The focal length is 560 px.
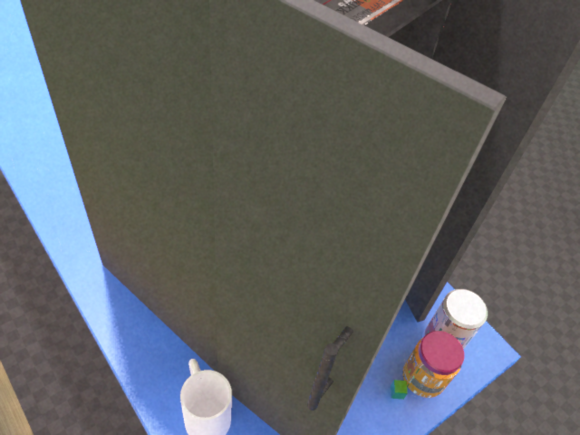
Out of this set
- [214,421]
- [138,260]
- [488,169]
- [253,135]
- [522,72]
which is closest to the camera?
[253,135]

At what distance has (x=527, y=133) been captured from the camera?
60.4 cm

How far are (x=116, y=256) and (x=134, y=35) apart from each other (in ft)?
1.58

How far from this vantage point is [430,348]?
2.650 ft

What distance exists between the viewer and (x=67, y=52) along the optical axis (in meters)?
0.56

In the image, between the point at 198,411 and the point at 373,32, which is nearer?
the point at 373,32

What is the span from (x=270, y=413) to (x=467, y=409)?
46.55 inches

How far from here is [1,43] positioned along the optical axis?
1.29 meters

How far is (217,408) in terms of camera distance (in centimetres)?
82.3

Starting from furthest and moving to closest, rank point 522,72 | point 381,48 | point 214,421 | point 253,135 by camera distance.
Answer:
1. point 214,421
2. point 522,72
3. point 253,135
4. point 381,48

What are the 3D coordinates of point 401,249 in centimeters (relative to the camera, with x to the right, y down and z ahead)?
(7.6, 2.2, 38.4)

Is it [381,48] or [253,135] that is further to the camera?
[253,135]

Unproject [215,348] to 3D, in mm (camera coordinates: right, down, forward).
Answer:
(-105, 184, 793)

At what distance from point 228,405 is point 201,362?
150 mm

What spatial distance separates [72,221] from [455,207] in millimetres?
661

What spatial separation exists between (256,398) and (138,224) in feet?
0.94

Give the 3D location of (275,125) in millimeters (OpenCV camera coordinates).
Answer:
(-10, -63, 387)

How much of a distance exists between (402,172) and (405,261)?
0.08 m

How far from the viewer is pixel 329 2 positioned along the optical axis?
59.9 centimetres

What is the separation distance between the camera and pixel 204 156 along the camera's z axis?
0.49 metres

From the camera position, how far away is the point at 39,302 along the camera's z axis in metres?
1.85

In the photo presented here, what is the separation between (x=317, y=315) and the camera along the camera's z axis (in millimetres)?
517
